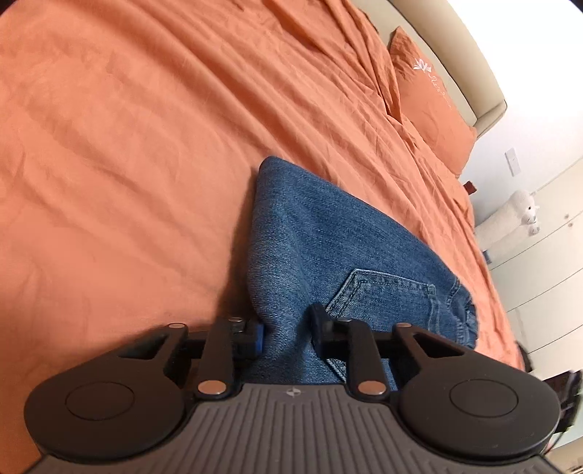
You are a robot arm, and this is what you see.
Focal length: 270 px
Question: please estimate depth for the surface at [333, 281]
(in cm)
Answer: 16.3

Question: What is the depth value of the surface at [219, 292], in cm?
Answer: 13.3

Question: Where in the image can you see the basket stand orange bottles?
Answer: can't see any basket stand orange bottles

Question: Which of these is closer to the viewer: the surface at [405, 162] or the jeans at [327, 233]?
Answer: jeans at [327, 233]

